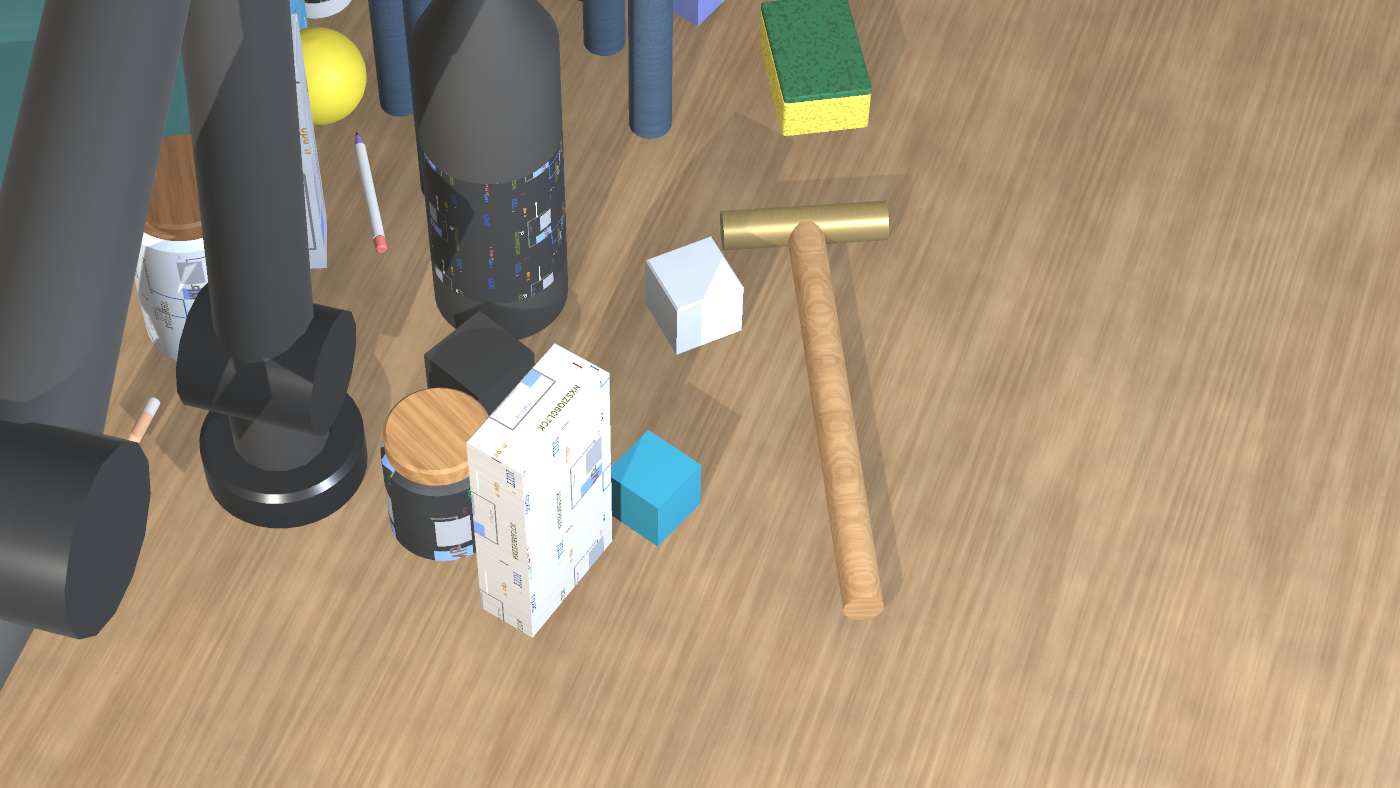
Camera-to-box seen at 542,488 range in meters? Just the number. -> 1.52
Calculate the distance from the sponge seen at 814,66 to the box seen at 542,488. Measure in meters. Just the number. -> 0.46
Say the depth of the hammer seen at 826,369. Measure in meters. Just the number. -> 1.71
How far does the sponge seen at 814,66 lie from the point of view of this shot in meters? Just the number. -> 1.85
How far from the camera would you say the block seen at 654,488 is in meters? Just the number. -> 1.63
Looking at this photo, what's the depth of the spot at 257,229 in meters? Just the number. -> 1.49
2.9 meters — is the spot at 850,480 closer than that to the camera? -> Yep
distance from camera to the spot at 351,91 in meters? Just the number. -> 1.83
